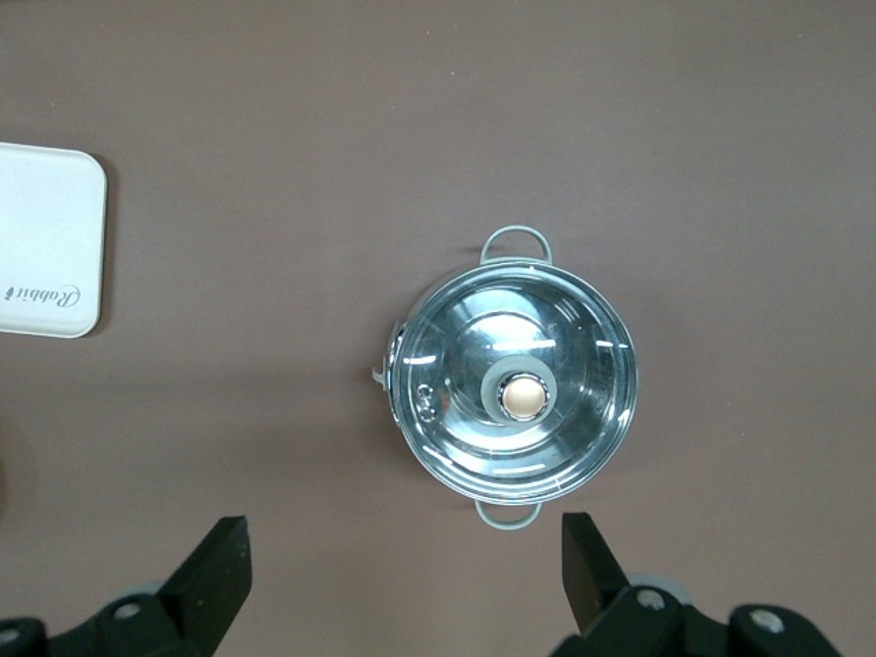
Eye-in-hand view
What depth does the camera see the pot at pixel (509, 379) at? Reply in plain English. Looks like 18.6 inches.
Side of the pot at pixel (509, 379) with respect to the end effector: left or right? Reply in plain English. Confirmed: right.
